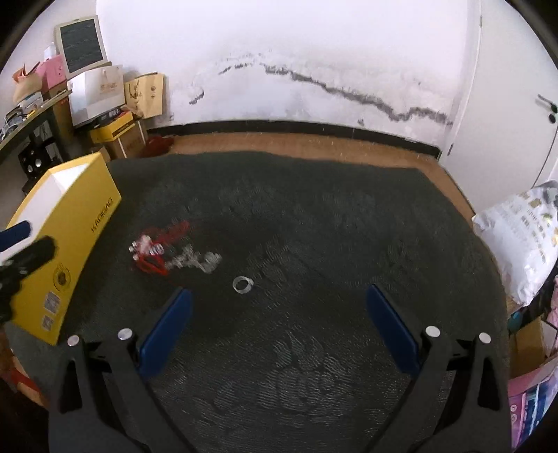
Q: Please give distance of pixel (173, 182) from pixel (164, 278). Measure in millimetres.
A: 201 millimetres.
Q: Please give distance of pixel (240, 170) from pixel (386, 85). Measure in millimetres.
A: 1407 millimetres.
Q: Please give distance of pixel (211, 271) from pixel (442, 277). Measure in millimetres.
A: 312 millimetres.
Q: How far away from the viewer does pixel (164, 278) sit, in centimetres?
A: 23.2 centimetres.
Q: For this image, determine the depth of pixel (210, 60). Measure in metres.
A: 1.067 metres.
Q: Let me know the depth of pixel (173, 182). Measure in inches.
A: 14.1 inches.
